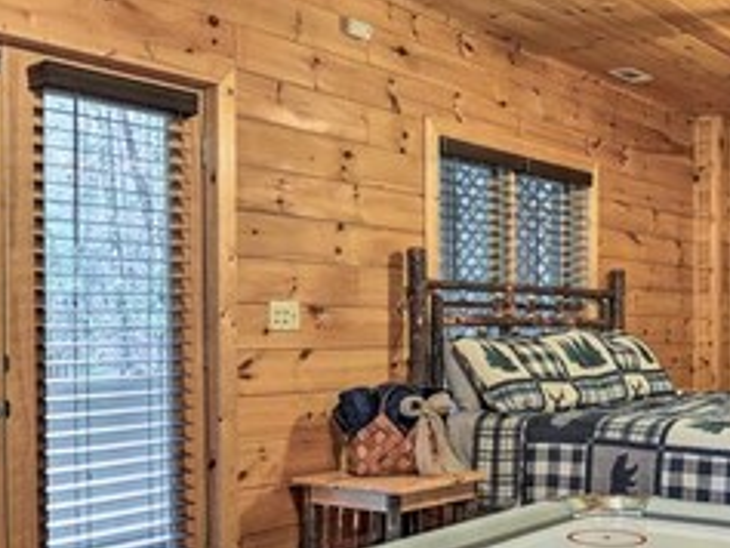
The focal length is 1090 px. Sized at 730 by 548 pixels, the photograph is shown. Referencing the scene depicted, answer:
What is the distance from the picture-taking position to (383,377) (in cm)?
426

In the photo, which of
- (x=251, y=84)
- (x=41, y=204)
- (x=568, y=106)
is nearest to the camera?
(x=41, y=204)

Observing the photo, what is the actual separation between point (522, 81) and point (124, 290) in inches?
96.1

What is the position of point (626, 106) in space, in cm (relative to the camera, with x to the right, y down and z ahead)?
(144, -91, 591)

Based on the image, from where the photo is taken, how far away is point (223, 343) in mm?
3593

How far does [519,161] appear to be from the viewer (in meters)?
5.05

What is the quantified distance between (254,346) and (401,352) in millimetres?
782

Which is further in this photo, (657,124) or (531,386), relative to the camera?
(657,124)

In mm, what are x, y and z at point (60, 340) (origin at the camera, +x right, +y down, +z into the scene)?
(-842, 199, 3248)

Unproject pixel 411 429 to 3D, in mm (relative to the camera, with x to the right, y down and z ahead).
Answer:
(175, 570, 3956)

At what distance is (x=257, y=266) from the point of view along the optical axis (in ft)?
12.4

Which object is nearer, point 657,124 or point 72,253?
point 72,253

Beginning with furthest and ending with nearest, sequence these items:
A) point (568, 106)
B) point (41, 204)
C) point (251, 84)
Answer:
1. point (568, 106)
2. point (251, 84)
3. point (41, 204)

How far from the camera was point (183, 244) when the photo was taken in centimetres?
358

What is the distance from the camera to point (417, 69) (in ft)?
14.9

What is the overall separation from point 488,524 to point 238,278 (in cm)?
190

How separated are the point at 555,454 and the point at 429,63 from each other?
1.74m

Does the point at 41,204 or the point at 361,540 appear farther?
the point at 361,540

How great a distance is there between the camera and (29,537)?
3.10 meters

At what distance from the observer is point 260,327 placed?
149 inches

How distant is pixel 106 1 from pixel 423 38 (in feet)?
5.00

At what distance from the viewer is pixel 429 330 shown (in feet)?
14.2

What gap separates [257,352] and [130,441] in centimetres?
54
